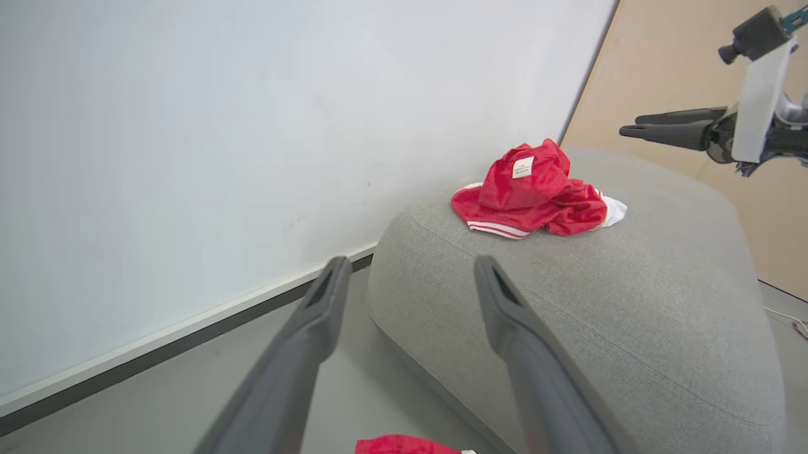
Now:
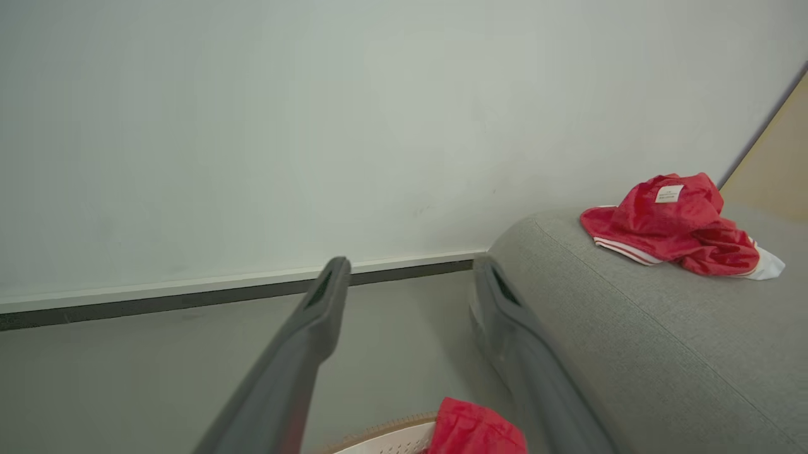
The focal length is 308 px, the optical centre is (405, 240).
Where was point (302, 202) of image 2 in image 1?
[130, 257]
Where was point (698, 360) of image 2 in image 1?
[577, 323]
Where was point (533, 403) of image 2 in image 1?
on the gripper
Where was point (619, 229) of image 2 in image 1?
[487, 209]
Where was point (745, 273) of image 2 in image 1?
[598, 225]
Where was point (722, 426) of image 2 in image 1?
[610, 380]
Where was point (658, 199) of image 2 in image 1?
[514, 174]
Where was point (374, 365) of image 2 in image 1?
hidden
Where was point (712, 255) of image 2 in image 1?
[569, 215]
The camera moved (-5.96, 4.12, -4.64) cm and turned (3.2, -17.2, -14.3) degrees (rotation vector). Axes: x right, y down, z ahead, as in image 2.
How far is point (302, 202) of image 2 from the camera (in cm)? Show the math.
Same point in image 1: (130, 257)
Lens distortion: too large to triangulate
Estimated depth ≈ 57.7 cm
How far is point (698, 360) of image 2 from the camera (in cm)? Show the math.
Same point in image 1: (577, 323)
Lens distortion: too large to triangulate
Estimated depth ≈ 32.1 cm
